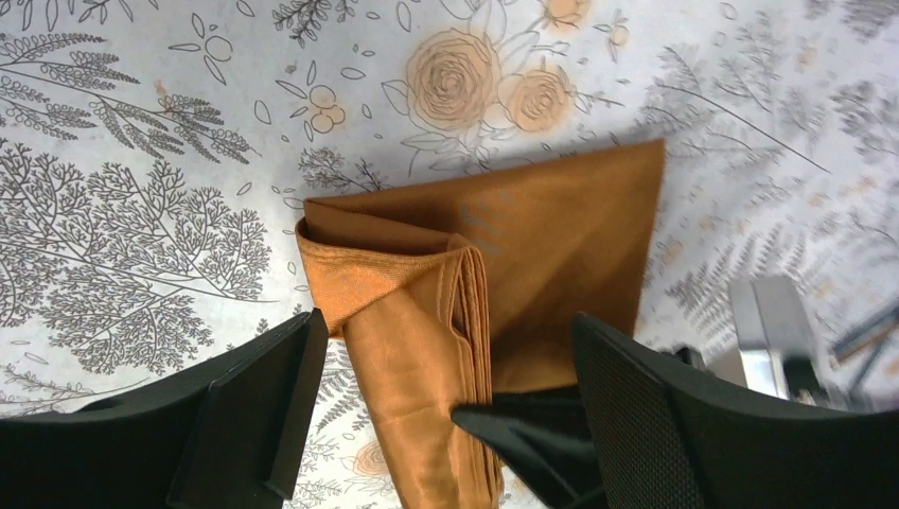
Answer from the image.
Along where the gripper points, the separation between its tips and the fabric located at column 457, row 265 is 3.2 centimetres.
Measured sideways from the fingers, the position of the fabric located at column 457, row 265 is 0.4 centimetres to the right.
